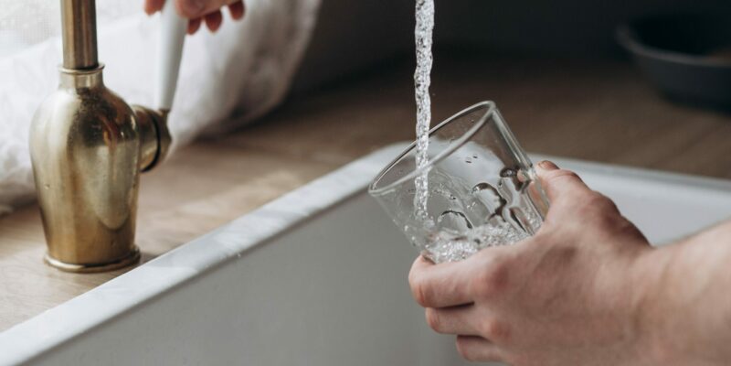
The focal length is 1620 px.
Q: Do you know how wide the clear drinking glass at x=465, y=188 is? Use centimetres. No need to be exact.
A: around 8cm
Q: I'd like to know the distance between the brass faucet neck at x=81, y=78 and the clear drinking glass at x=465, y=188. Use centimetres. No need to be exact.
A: around 25cm
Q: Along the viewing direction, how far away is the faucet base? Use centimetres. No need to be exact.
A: around 97cm
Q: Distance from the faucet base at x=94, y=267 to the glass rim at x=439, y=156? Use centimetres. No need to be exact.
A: around 27cm
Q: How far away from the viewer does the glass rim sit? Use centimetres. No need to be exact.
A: around 80cm
